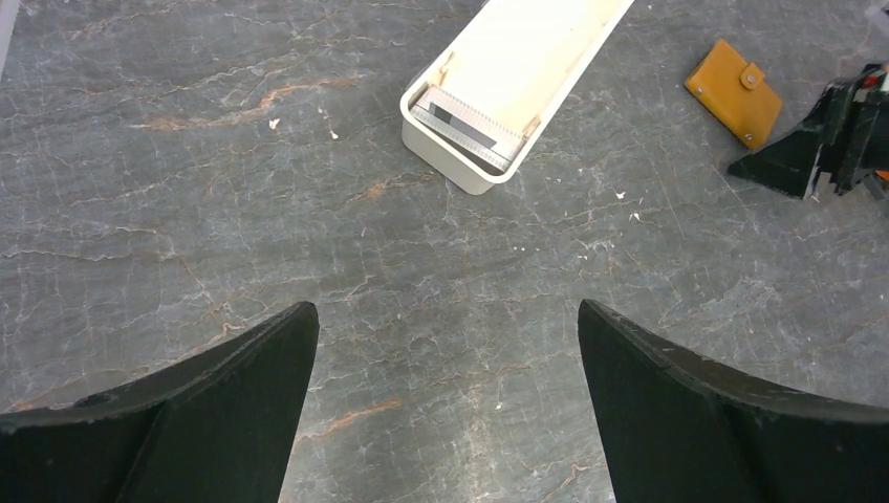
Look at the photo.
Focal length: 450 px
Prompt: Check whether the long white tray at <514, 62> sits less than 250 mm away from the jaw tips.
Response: No

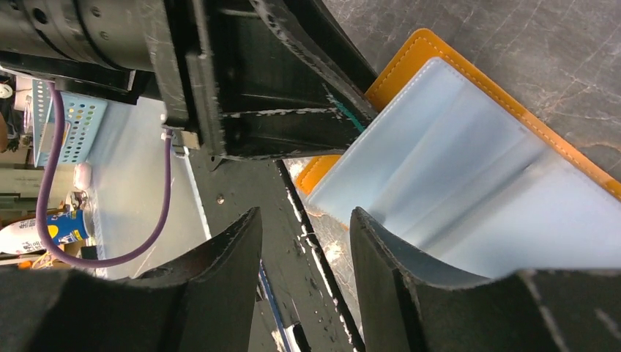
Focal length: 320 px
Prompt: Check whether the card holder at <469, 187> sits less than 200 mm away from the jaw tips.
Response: Yes

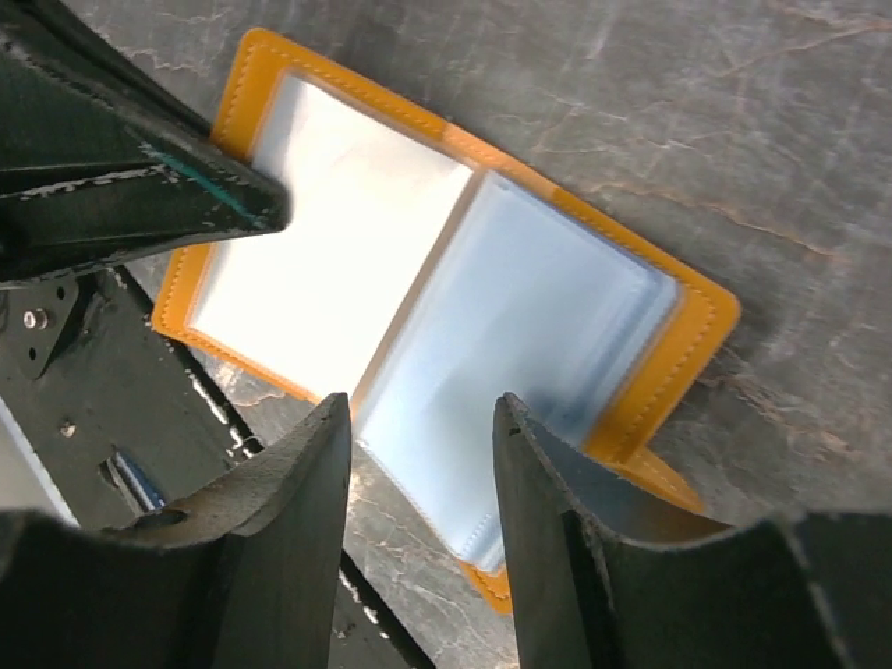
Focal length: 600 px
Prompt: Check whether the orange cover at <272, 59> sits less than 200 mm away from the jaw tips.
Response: Yes

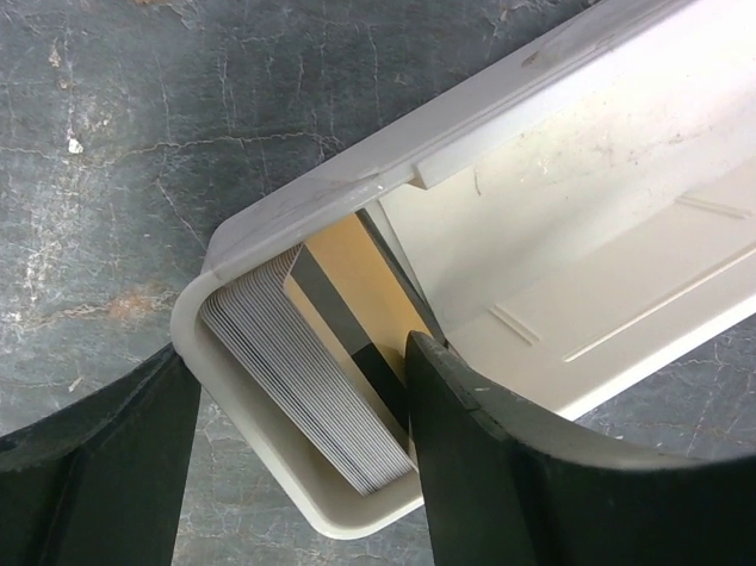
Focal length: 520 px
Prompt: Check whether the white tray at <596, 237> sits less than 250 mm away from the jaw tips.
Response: Yes

